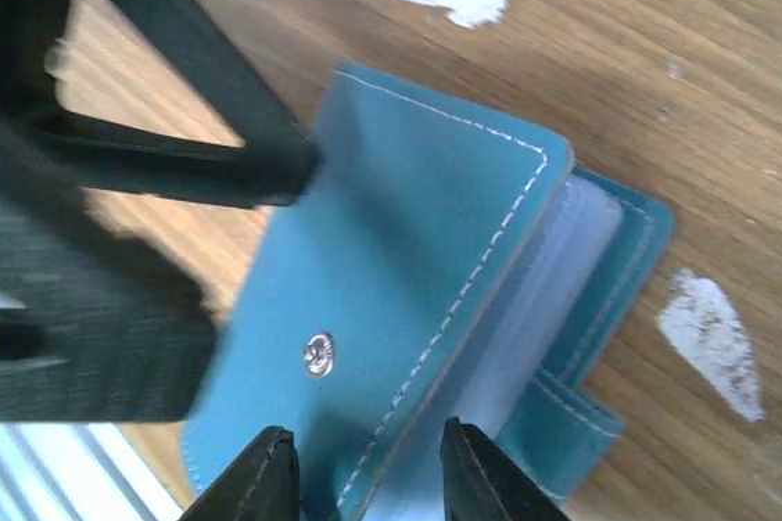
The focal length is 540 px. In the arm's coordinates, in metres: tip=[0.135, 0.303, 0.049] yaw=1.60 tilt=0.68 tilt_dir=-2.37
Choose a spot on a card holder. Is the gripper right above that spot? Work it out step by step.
Card holder: pixel (419, 245)
Where the gripper would land: (371, 455)
Offset right in the picture ~ 0.008 m
Offset up in the picture ~ 0.037 m
Picture right, in the arm's axes = (cos(yaw), sin(yaw)) = (cos(1.60), sin(1.60)) = (-0.029, 1.000)
Picture up, in the arm's axes = (-sin(yaw), cos(yaw)) = (-1.000, -0.029)
Move = offset right * picture right + offset up * picture up = 0.008 * (-0.029, 1.000) + 0.037 * (-1.000, -0.029) = (-0.037, 0.007) m
Target = tip + move = (0.135, 0.303) + (-0.037, 0.007) = (0.098, 0.310) m
Distance to move = sqrt((-0.037)**2 + 0.007**2) = 0.038 m
Lined up (within 0.02 m)? 0.038 >= 0.02, so no
